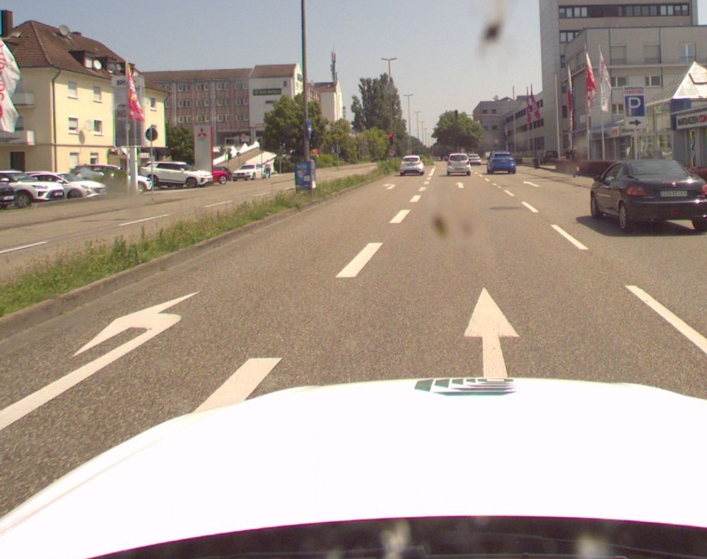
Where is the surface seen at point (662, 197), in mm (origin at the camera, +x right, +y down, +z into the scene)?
(5334, -1318, 9683)

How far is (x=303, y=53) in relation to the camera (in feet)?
62.2

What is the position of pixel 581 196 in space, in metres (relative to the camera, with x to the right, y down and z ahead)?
(7.81, -2.67, 19.64)

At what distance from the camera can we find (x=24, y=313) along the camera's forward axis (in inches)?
247

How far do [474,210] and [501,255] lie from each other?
7.05 meters

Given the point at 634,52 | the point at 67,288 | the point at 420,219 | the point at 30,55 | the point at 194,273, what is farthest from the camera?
the point at 634,52

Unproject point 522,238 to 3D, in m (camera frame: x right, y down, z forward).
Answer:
(3.04, -0.69, 10.57)

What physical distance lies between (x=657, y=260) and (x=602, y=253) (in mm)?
958

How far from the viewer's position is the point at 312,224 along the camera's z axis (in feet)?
45.6

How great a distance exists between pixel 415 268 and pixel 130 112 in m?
27.8

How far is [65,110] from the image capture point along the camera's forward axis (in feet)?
167

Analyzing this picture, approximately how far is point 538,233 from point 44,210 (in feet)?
66.6

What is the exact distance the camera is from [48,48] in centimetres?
5109

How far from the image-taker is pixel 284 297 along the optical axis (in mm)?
7006

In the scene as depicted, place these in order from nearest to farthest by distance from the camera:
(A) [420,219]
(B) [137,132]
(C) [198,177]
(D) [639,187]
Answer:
(D) [639,187] → (A) [420,219] → (B) [137,132] → (C) [198,177]

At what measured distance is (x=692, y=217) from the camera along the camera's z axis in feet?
31.4

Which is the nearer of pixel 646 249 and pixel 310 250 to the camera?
pixel 646 249

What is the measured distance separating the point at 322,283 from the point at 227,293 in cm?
107

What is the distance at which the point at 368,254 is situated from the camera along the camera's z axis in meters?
9.54

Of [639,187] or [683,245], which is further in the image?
[639,187]

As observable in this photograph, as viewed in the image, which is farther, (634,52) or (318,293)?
(634,52)

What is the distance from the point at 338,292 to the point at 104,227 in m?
12.6

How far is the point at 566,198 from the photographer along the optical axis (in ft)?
61.9
